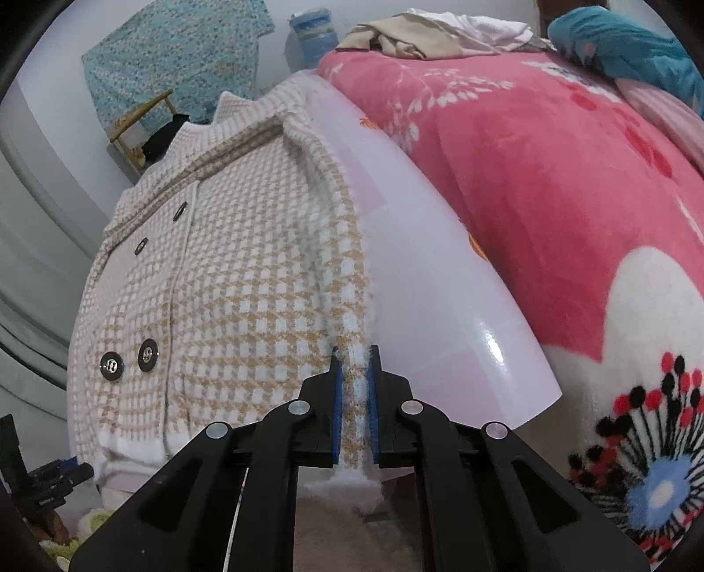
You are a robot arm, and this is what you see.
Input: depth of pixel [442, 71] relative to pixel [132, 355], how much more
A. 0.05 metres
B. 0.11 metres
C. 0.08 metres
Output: C
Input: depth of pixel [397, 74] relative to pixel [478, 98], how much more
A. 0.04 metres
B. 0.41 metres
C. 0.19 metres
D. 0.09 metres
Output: D
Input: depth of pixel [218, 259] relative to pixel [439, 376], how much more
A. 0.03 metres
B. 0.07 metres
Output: B
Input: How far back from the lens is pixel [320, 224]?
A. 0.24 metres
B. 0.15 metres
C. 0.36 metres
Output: B
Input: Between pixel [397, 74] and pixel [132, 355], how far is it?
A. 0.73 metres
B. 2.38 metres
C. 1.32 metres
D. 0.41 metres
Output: D
